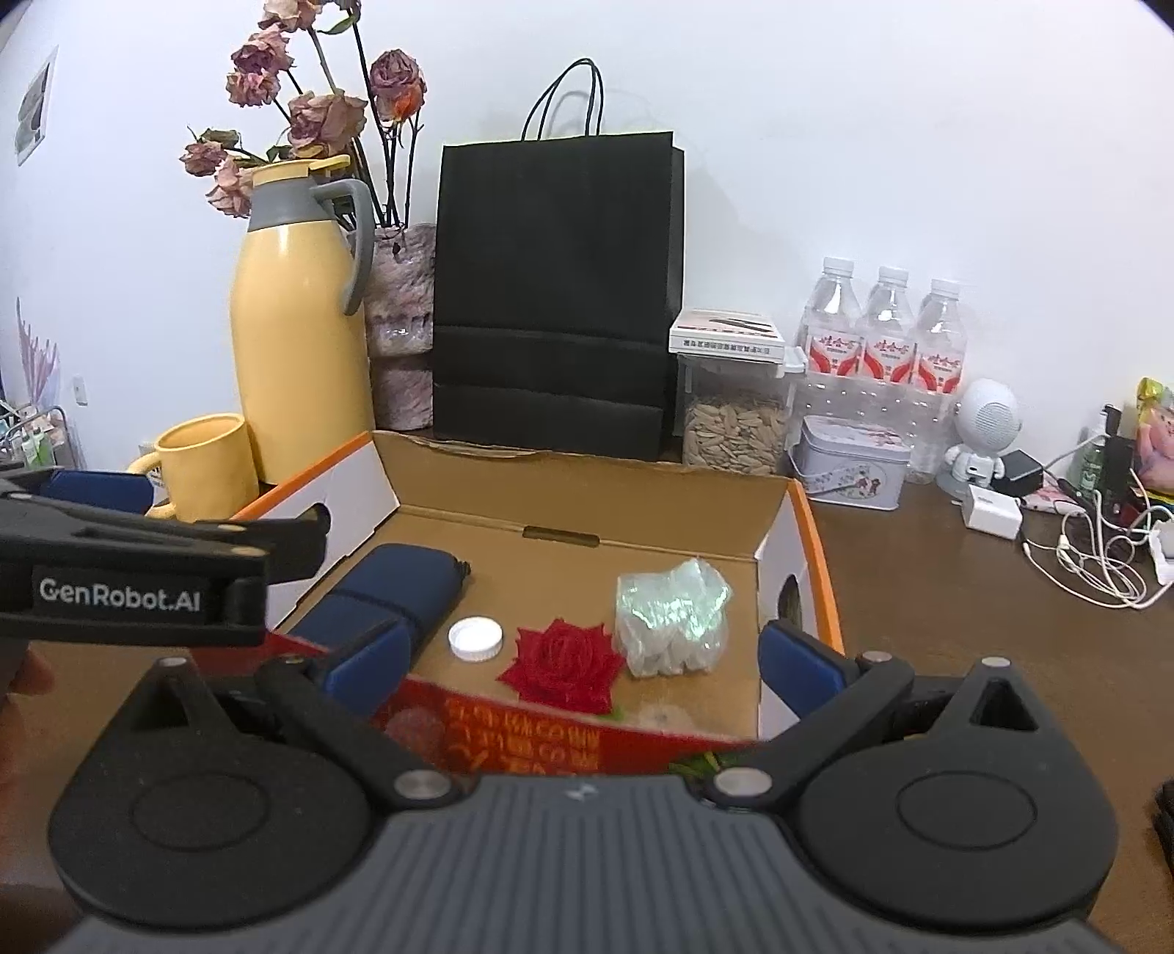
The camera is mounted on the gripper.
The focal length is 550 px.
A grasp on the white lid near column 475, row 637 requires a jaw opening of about 0.031 m.
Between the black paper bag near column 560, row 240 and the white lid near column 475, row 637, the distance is 0.378 m.
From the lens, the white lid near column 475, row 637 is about 0.298 m away.
